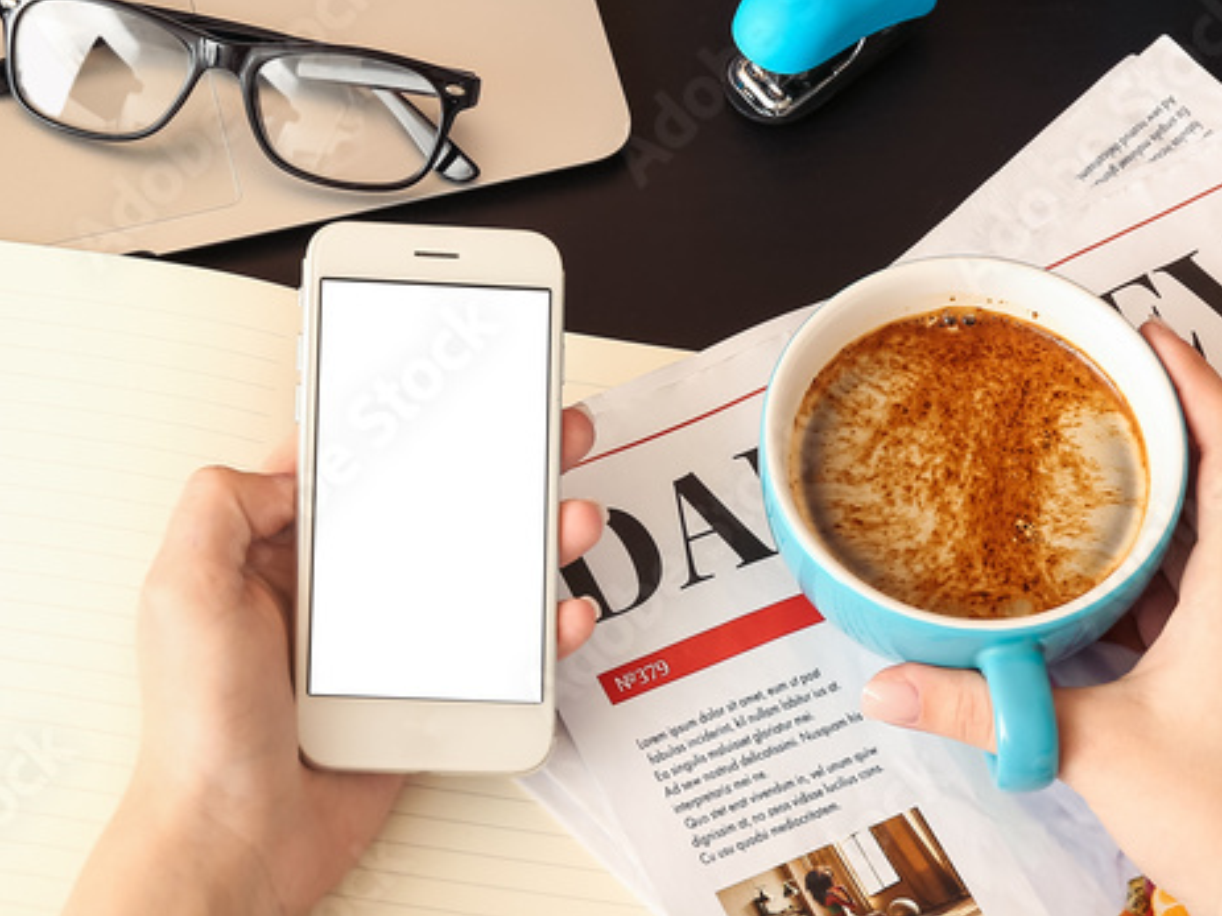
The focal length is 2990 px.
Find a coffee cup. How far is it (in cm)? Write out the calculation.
Pixel: (975, 473)
Edge pixels: (906, 262), (1054, 774)
Size in pixels = √((1054 − 906)² + (774 − 262)²) = 533 px
Actual size ≈ 12.9 cm
Distance = focal length × actual size ÷ size in pixels = 2990 × 12.9 ÷ 533 = 72.4 cm
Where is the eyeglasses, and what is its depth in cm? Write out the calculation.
Pixel: (270, 67)
Edge pixels: (6, 40), (476, 167)
Size in pixels = √((476 − 6)² + (167 − 40)²) = 487 px
Actual size ≈ 13.2 cm
Distance = focal length × actual size ÷ size in pixels = 2990 × 13.2 ÷ 487 = 81.0 cm
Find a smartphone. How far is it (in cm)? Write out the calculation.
Pixel: (428, 497)
Edge pixels: (423, 766), (434, 228)
Size in pixels = √((434 − 423)² + (766 − 228)²) = 538 px
Actual size ≈ 13.3 cm
Distance = focal length × actual size ÷ size in pixels = 2990 × 13.3 ÷ 538 = 73.9 cm
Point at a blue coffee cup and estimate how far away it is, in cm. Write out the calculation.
Pixel: (943, 632)
Edge pixels: (943, 257), (1022, 785)
Size in pixels = √((1022 − 943)² + (785 − 257)²) = 534 px
Actual size ≈ 12.7 cm
Distance = focal length × actual size ÷ size in pixels = 2990 × 12.7 ÷ 534 = 71.1 cm
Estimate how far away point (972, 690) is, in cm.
71.0
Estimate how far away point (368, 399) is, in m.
0.745
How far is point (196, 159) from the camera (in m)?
0.816
